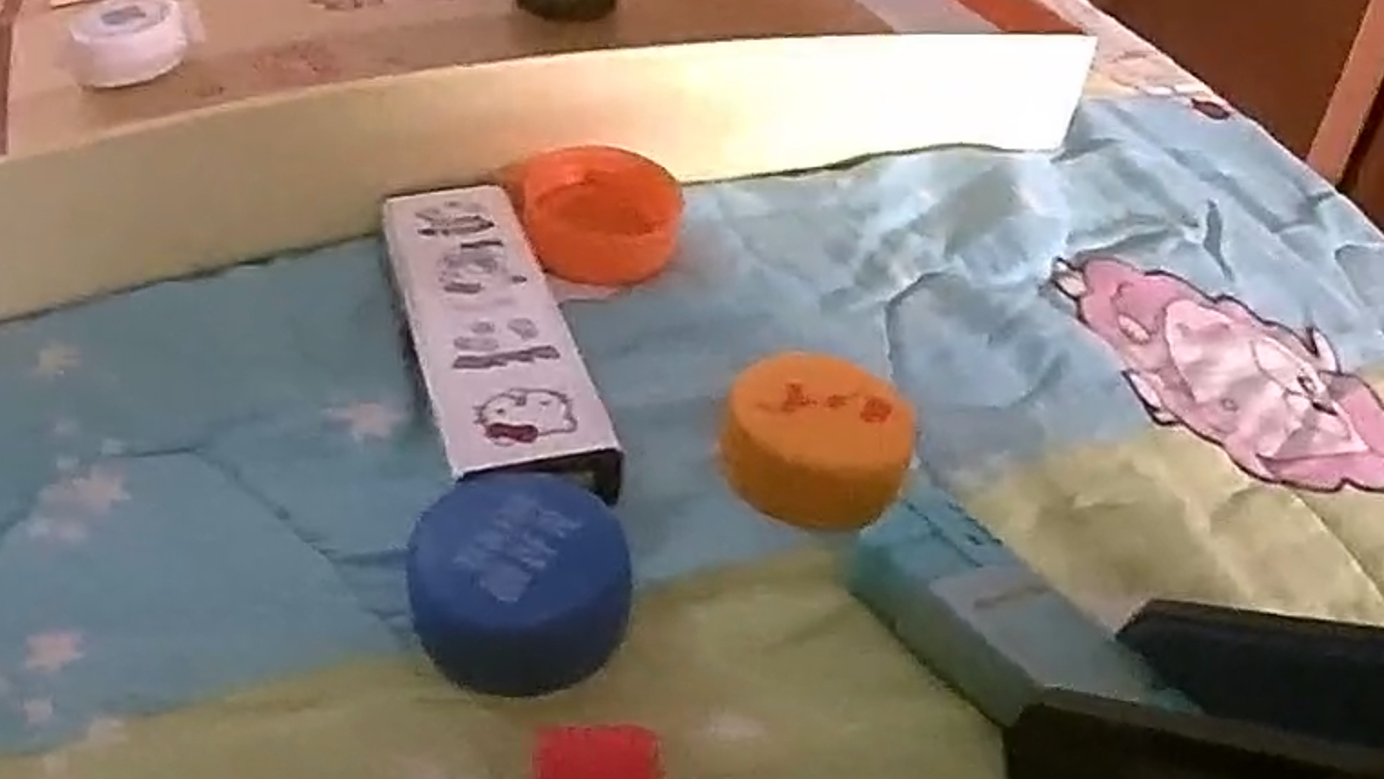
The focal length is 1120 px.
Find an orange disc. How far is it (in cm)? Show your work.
Position in the image: (814, 434)
Endpoints: (725, 411), (906, 471)
Apparent size = sqrt((906 - 725)^2 + (471 - 411)^2) = 191 px
Physical size ≈ 2.9 cm
Depth = focal length * physical size / apparent size = 1120 * 2.9 / 191 = 17.0 cm
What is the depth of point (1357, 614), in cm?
16.5
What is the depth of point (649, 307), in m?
0.200
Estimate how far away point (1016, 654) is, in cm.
14.0
